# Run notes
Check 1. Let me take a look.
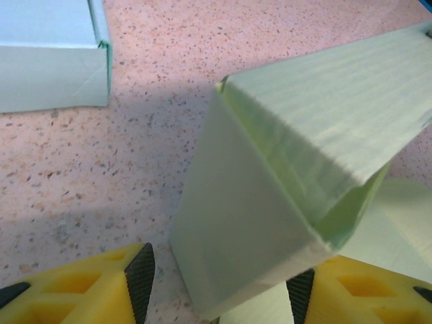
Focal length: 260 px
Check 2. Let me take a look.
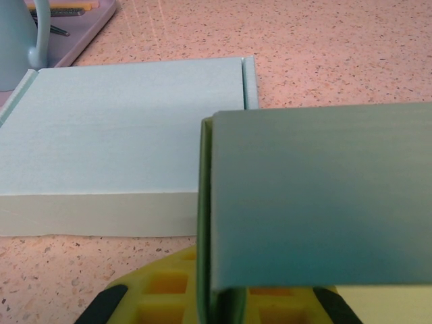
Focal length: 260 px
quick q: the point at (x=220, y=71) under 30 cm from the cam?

Yes.

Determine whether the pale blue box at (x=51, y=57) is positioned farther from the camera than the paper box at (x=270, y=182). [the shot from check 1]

Yes.

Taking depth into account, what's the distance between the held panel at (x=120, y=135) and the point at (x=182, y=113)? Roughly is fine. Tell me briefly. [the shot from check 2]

About 3 cm apart.

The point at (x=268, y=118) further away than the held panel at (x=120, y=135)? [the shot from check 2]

No.

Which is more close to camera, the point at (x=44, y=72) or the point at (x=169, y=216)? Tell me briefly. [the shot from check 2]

Looks like the point at (x=169, y=216).

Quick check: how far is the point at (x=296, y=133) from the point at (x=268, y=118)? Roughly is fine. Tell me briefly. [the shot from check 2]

Close to 1 cm.

